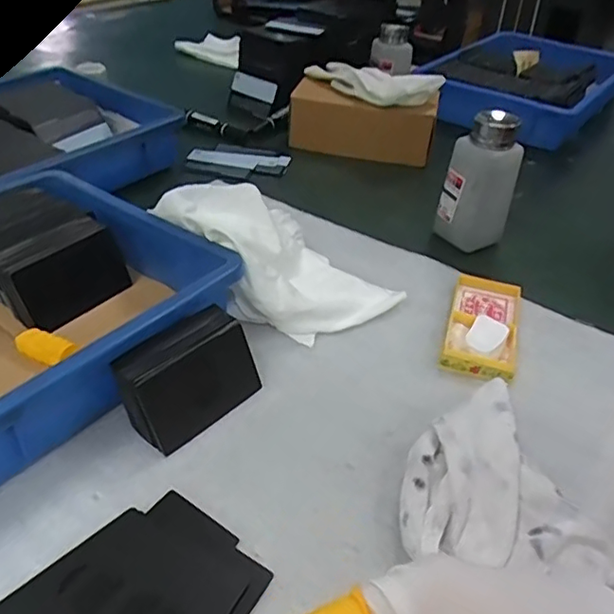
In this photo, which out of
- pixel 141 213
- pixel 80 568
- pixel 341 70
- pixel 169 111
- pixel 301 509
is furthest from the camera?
pixel 341 70

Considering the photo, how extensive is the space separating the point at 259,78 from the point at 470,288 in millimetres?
457

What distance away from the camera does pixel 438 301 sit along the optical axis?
1.625 ft

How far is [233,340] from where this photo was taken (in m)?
0.391

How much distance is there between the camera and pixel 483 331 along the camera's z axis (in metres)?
0.447

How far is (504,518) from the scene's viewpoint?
326 mm

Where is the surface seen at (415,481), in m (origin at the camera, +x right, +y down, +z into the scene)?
(0.063, 0.101, 0.335)

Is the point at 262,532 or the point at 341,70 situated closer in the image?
the point at 262,532

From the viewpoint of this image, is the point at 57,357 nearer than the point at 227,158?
Yes

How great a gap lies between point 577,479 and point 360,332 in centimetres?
18.4

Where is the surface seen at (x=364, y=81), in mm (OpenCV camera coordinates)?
(68, -270, 689)

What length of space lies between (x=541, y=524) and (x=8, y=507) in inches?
11.94

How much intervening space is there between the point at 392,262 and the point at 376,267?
0.016m

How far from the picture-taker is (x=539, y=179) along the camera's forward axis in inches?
29.96

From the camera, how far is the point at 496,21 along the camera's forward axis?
2464 millimetres

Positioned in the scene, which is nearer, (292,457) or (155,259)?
(292,457)

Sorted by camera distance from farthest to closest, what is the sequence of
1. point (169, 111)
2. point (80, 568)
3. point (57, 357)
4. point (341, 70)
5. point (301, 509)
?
point (341, 70)
point (169, 111)
point (57, 357)
point (301, 509)
point (80, 568)

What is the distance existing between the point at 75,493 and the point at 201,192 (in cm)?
23.2

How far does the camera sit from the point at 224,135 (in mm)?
733

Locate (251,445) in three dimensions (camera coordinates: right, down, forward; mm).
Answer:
(-36, 90, 372)

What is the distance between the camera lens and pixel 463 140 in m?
0.521

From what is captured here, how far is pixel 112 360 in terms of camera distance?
0.351 m

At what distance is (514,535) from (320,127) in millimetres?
528
